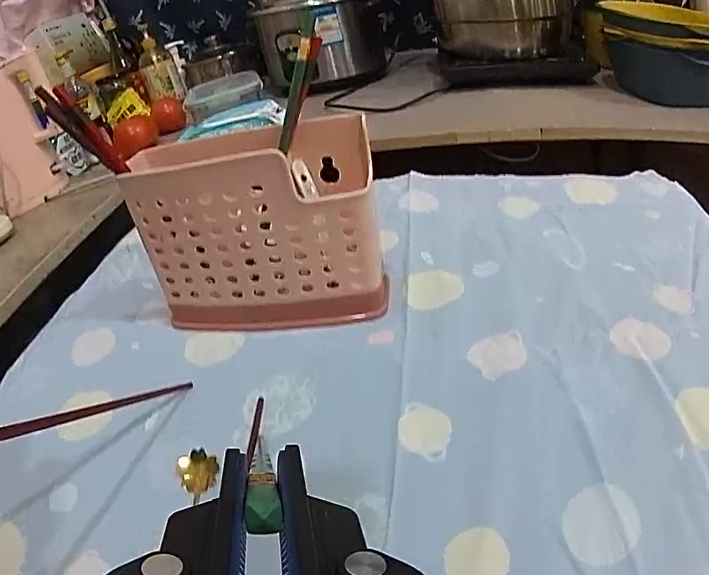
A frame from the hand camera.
(1) Is it more than 0.05 m from the camera to the green chopstick near x=262, y=505?
Solution: Yes.
(2) Can you measure point x=323, y=278 to the green chopstick near x=262, y=505?
Solution: Approximately 0.290 m.
(3) If I'm looking through this camera, how far away is point x=602, y=418?
Solution: Approximately 0.286 m.
